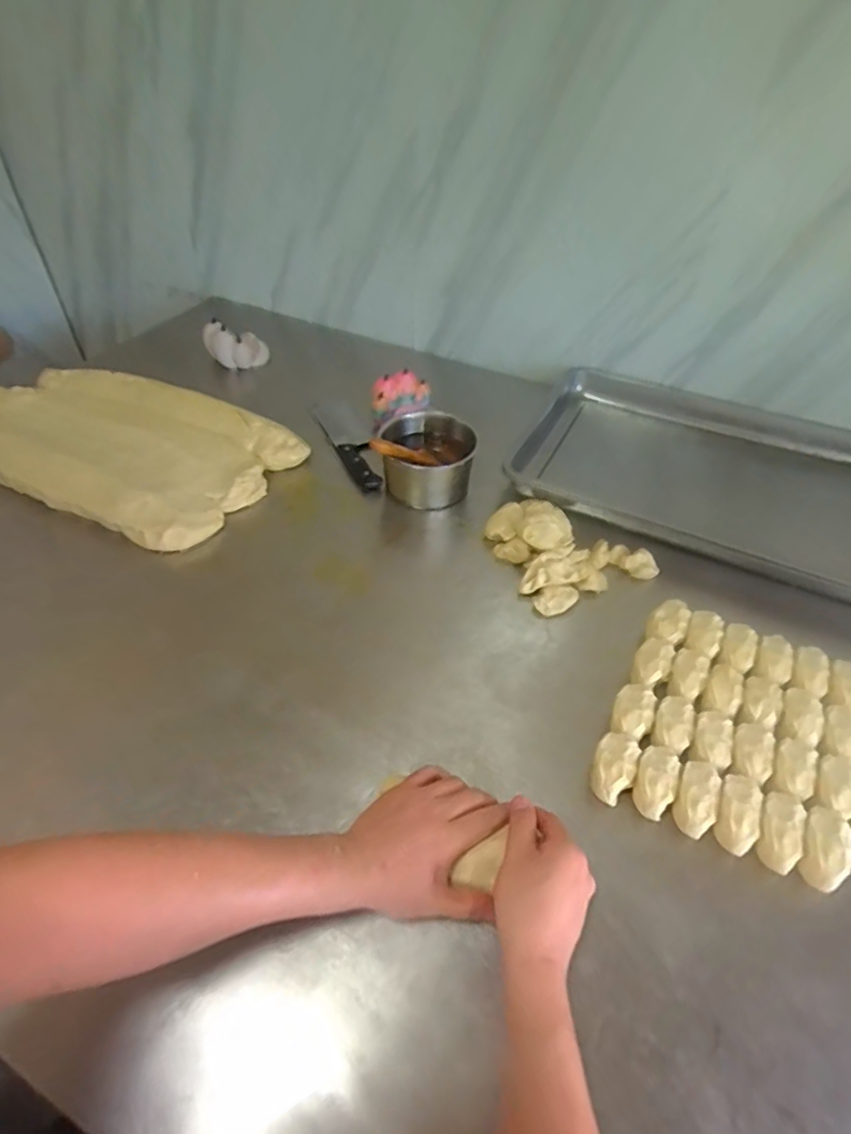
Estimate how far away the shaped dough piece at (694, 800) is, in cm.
59.9
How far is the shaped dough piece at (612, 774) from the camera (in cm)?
62.6
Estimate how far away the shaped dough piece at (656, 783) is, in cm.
61.6
